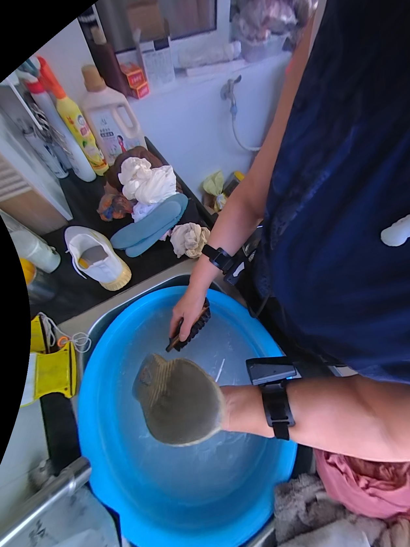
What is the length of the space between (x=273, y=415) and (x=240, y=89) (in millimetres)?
1096

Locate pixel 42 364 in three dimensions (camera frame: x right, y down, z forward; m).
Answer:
(-0.336, 0.188, 0.384)

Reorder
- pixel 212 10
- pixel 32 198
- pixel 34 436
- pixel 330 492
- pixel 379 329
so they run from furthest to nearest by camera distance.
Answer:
pixel 212 10, pixel 32 198, pixel 34 436, pixel 330 492, pixel 379 329

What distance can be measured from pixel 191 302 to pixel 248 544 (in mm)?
411

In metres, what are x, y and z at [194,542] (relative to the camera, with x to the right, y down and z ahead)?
(-0.018, 0.453, 0.313)

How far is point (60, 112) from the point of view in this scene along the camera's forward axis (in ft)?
1.748

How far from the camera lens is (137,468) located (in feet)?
1.239

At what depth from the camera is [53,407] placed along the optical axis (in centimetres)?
39.4

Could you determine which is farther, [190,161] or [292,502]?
[190,161]

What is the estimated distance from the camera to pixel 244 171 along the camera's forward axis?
1376 millimetres

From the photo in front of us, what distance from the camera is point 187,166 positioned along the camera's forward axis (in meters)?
1.350

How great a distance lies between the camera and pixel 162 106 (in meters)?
0.815

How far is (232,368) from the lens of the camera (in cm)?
47.3

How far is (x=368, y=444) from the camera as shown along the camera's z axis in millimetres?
217

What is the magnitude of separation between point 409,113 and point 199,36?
95.6cm

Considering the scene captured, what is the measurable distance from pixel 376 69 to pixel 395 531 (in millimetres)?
539

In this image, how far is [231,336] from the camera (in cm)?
50.6

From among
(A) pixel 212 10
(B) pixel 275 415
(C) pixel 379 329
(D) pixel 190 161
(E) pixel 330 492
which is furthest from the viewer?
(D) pixel 190 161

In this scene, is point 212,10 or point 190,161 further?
point 190,161

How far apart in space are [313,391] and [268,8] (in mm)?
1208

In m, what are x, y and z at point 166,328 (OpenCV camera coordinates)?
(-0.111, 0.156, 0.532)

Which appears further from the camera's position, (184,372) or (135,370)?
(135,370)

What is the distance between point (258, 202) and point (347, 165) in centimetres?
19.7
